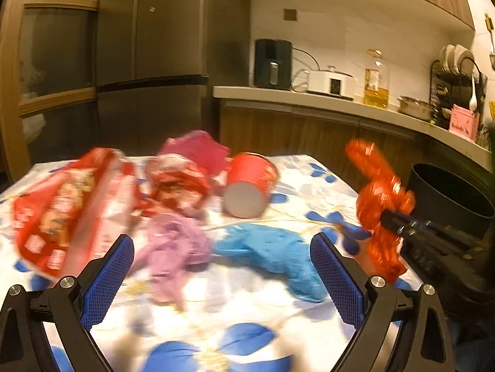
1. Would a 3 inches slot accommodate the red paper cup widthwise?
yes
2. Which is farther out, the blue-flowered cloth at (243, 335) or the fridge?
fridge
